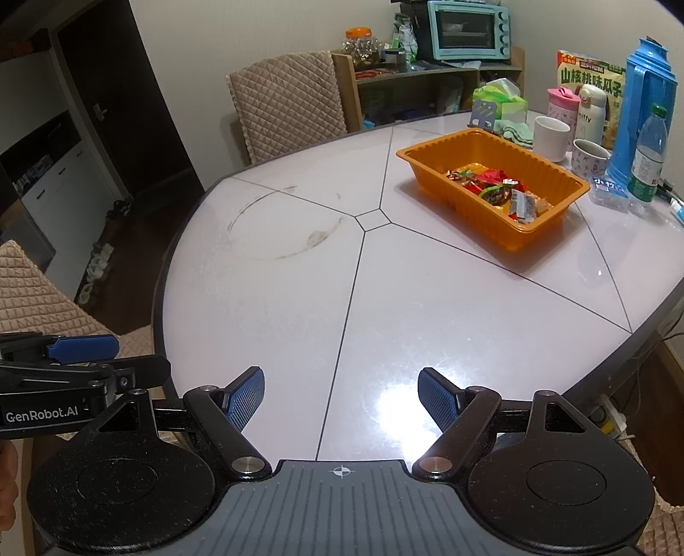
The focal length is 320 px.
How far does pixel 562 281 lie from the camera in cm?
35.9

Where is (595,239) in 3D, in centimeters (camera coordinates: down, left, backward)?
(-9.1, -41.2, -39.3)

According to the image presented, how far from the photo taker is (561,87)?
19.80 inches

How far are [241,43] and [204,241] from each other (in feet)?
3.731

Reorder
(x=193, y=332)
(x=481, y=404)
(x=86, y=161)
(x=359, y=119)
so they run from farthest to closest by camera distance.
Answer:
1. (x=86, y=161)
2. (x=359, y=119)
3. (x=193, y=332)
4. (x=481, y=404)

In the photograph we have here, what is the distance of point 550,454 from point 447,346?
295mm

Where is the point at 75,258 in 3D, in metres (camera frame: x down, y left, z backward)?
(-0.276, 1.970, -1.746)

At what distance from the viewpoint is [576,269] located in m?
0.365

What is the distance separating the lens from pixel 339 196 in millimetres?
561

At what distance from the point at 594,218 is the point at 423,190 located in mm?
326

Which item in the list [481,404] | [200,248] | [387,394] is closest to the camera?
[481,404]

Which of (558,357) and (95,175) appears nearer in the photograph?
(558,357)

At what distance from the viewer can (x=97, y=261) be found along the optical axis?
1899mm

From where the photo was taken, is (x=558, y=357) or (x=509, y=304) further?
(x=509, y=304)

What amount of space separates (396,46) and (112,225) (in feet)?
8.489

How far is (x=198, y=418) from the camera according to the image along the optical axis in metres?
0.074

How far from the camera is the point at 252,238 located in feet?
1.733

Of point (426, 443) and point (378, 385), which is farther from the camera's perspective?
point (378, 385)

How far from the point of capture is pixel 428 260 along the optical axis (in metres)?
0.425

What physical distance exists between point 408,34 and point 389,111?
0.439m

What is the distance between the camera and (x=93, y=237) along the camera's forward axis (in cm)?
204.7

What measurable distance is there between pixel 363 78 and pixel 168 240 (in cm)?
162.1

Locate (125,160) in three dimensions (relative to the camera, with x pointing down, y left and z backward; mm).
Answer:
(-1299, 2084, -2355)
